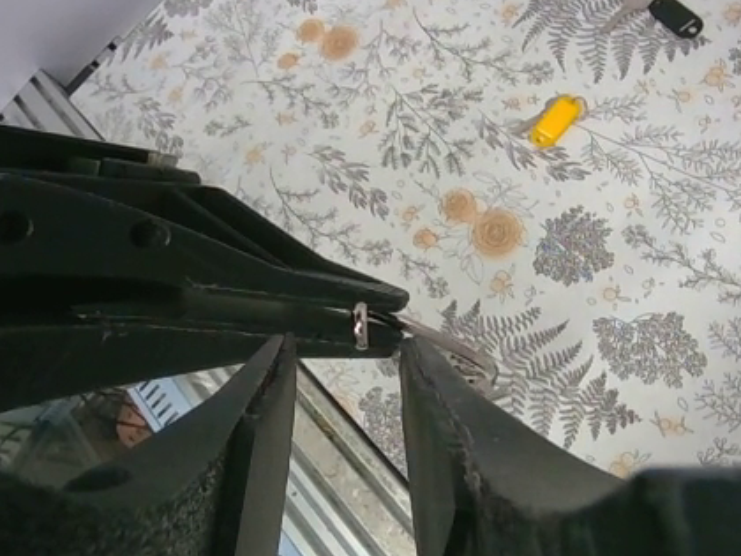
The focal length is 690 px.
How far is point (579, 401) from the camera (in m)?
0.474
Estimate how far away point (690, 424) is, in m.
0.444
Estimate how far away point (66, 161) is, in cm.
19.3
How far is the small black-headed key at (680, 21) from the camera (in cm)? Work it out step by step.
Physical size ≈ 4.7 cm
Edges: (653, 0), (698, 34)
Apparent size = √((698 − 653)² + (34 − 0)²) = 56 px
Distance from the camera = focal length × physical size ÷ apparent size = 690 × 4.7 ÷ 56 = 57.9 cm
